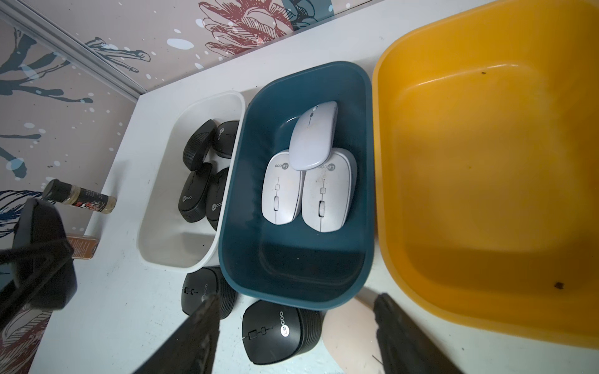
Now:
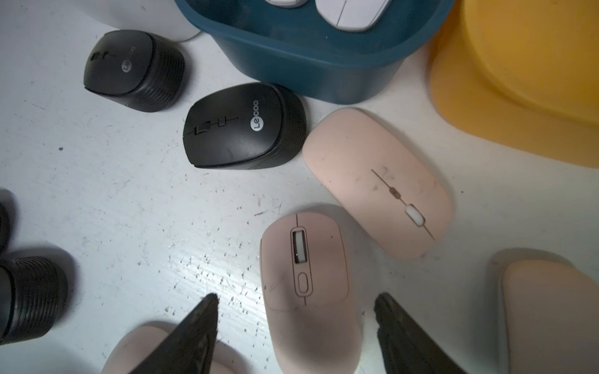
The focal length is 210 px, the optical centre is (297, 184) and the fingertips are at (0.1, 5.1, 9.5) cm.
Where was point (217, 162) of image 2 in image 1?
[267, 361]
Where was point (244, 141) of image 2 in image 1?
[280, 344]
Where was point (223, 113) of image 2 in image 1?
[263, 324]
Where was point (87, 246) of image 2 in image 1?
out of view
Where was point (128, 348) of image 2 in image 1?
out of view
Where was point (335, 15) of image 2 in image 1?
[317, 226]
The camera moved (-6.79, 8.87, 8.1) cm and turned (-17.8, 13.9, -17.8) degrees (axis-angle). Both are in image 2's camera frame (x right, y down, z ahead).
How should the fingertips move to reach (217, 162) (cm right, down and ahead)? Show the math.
Same point in image 1: (267, 361)
Lens distortion: small, but non-square pixels can throw off triangulation
Estimated depth ≈ 15.4 cm
Right of the camera = (x - centre x) × depth / focal length = (217 - 297) × 15.4 / 210 = -5.9 cm
Down from the camera = (y - centre y) × depth / focal length = (162 - 184) × 15.4 / 210 = -1.6 cm
Offset = (right, down, depth) - fingertips = (-5.9, -1.6, 15.4) - (0.1, 5.1, 9.5) = (-6.0, -6.7, 5.9) cm
Would closing now pinch that exact spot? no
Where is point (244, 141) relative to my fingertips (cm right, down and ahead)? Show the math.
Same point in image 1: (280, 344)
Lens distortion: small, but non-square pixels can throw off triangulation
Estimated depth ≈ 14.6 cm
Right of the camera ≈ -3.7 cm
Down from the camera ≈ -2.8 cm
Offset = (right, down, depth) - fingertips = (-3.7, -2.8, 14.6) - (0.1, 5.1, 9.5) = (-3.8, -7.9, 5.1) cm
Would closing now pinch that exact spot? no
